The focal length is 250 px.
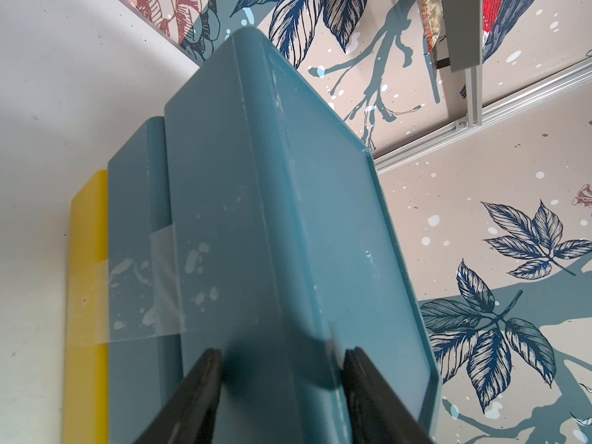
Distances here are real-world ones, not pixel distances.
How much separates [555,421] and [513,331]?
0.169m

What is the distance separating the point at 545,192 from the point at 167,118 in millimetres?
866

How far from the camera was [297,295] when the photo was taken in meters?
0.090

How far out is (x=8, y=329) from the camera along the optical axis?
0.554 ft

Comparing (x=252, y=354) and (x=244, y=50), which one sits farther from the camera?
(x=244, y=50)

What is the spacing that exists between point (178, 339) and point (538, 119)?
95.1cm

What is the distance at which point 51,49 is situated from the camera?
244 mm

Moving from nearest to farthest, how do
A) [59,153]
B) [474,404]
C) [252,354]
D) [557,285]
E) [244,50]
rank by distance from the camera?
[252,354], [244,50], [59,153], [557,285], [474,404]

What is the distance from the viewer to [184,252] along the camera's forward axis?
0.400 feet

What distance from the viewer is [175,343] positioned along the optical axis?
123 mm

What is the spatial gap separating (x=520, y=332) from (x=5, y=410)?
0.882 meters

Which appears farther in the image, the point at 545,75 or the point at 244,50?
the point at 545,75

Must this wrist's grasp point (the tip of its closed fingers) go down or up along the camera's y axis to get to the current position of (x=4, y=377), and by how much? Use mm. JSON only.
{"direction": "down", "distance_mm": 51}

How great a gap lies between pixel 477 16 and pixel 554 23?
0.405 m

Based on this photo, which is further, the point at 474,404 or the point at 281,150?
the point at 474,404

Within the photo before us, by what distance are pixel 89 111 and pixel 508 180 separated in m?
0.910

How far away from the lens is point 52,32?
0.250 metres

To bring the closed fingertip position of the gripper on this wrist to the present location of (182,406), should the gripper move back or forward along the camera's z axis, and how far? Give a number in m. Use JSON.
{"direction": "back", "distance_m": 0.030}

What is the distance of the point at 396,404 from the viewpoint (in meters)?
0.069

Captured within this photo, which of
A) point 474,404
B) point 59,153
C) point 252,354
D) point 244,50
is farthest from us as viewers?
point 474,404

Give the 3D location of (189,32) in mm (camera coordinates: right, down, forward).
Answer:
(-193, -320, 432)

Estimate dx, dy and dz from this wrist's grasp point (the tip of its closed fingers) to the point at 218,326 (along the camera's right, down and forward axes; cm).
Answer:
(-2.8, -0.7, 0.9)

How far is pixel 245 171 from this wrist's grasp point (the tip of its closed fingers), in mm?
72

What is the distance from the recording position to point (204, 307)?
110 mm

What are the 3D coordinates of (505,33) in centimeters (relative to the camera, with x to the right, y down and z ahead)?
(45.6, -38.7, 56.1)

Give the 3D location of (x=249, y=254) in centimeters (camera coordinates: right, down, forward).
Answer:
(-1.9, 1.2, 9.9)

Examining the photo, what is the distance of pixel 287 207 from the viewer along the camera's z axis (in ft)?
0.323
